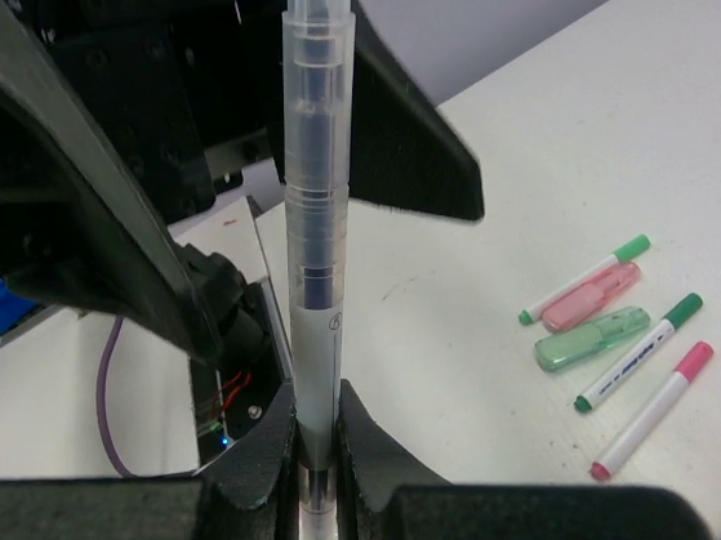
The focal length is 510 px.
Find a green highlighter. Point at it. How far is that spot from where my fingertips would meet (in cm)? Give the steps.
Where the fingertips would meet: pixel (320, 378), depth ~ 14.9 cm
Green highlighter: pixel (560, 351), depth ~ 39.3 cm
Ahead = object depth - fingertip depth = 39.3 - 14.9 = 24.4 cm
Right of the fingertips ~ 18.5 cm
Down from the fingertips ~ 0.9 cm
Distance = sqrt(ahead**2 + right**2 + down**2) = sqrt(24.4**2 + 18.5**2 + 0.9**2) = 30.6 cm
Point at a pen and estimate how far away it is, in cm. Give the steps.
Location: (689, 306)
Edge pixels: (578, 410), (699, 296)
Apparent size = sqrt((699 - 578)**2 + (410 - 296)**2) = 166 px
Physical size ~ 12.4 cm
Depth = focal length * physical size / apparent size = 510 * 12.4 / 166 = 38.1 cm
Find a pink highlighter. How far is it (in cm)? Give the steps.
Location: (586, 302)
Edge pixels: (546, 327), (636, 267)
Apparent size = sqrt((636 - 546)**2 + (327 - 267)**2) = 108 px
Physical size ~ 8.7 cm
Depth = focal length * physical size / apparent size = 510 * 8.7 / 108 = 41.1 cm
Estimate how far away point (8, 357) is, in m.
0.83
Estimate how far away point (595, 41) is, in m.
0.61
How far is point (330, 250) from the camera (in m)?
0.08
